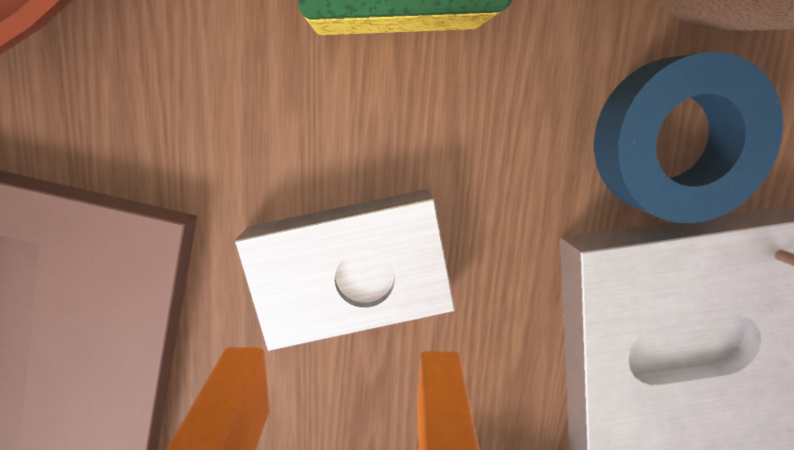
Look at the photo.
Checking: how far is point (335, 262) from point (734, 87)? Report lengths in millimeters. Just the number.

149

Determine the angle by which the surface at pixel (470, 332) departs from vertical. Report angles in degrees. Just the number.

90

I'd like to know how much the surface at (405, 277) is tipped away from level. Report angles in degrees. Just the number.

0

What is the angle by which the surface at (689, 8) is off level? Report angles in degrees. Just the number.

83

